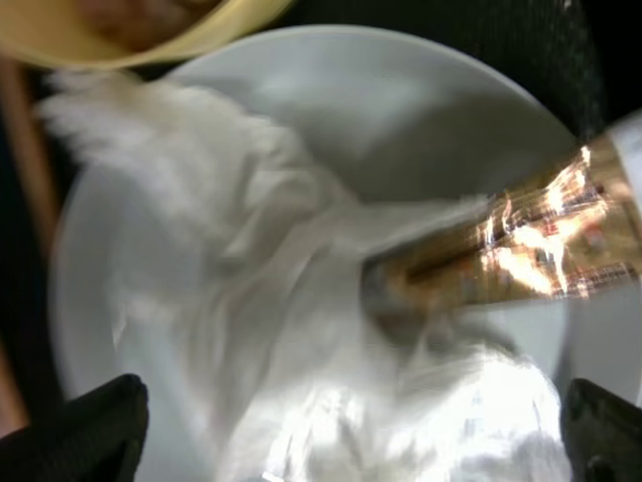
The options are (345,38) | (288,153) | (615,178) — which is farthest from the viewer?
(288,153)

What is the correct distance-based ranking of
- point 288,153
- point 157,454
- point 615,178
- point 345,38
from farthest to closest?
point 157,454 → point 288,153 → point 345,38 → point 615,178

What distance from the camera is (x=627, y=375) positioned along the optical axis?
0.115 m

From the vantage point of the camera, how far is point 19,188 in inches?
6.76

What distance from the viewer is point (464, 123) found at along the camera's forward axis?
0.414ft

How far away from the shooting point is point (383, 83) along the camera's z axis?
12.4 cm

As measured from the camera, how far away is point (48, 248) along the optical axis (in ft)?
0.564

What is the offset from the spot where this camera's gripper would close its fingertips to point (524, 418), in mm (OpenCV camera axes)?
(55, 19, 32)

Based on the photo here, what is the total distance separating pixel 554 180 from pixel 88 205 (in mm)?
135

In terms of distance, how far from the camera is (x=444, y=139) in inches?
5.12

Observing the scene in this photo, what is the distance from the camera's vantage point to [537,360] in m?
0.133

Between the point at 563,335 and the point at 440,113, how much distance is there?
7.9 cm

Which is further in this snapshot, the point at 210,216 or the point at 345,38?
the point at 210,216

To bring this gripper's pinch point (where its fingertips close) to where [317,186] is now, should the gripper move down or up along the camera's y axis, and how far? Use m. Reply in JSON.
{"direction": "up", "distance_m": 0.051}

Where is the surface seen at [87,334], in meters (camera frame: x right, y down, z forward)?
(-0.080, 0.032, 0.155)

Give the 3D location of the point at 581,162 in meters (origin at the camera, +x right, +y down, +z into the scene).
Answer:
(0.054, -0.016, 0.086)

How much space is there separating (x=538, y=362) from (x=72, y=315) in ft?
0.504

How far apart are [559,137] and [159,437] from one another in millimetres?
167

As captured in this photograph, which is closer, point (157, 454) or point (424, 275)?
point (424, 275)

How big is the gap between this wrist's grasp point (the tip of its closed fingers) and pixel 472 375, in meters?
0.046

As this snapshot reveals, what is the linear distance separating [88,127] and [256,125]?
4.7cm

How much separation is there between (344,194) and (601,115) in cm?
7.8

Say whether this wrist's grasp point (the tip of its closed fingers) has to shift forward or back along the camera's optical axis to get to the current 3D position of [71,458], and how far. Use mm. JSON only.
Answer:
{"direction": "back", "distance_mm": 21}

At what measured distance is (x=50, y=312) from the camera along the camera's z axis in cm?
17.9

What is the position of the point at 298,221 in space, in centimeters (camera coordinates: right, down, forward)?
(-0.6, -0.6, 13.3)

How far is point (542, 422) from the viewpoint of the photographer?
5.05 inches

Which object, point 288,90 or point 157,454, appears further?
point 157,454
